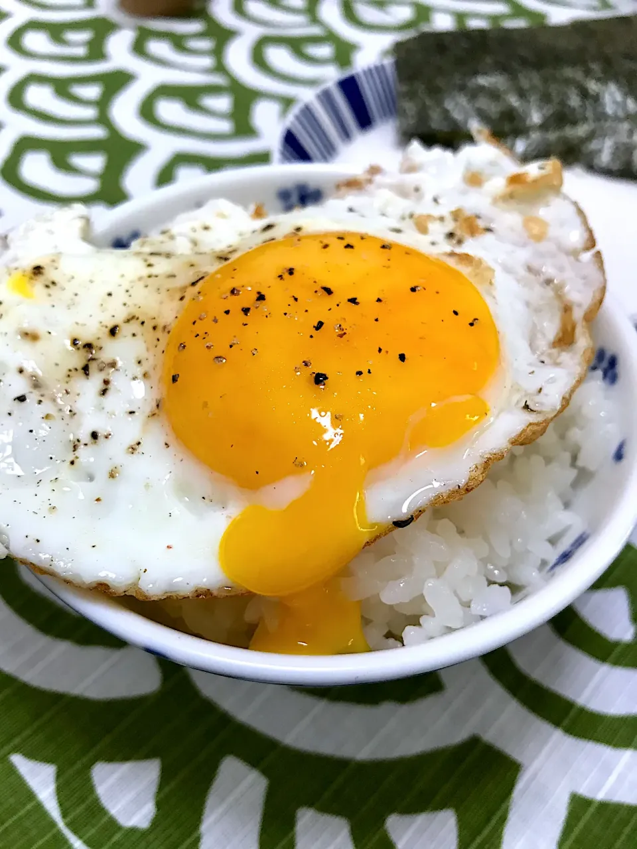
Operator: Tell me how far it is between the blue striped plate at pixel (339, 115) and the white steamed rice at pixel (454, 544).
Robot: 11.3 centimeters.
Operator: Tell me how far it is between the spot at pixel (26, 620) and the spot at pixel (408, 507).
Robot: 5.7 centimeters.
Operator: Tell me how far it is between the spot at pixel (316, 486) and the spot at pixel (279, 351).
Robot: 1.8 centimeters.
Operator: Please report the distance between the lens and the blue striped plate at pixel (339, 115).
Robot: 20.6 centimeters.
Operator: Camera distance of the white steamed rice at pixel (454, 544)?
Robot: 13.0 centimeters.
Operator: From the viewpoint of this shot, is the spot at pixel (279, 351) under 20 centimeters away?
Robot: Yes.
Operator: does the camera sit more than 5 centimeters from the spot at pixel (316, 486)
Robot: Yes.
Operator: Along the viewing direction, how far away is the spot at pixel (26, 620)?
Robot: 13.4 centimeters.
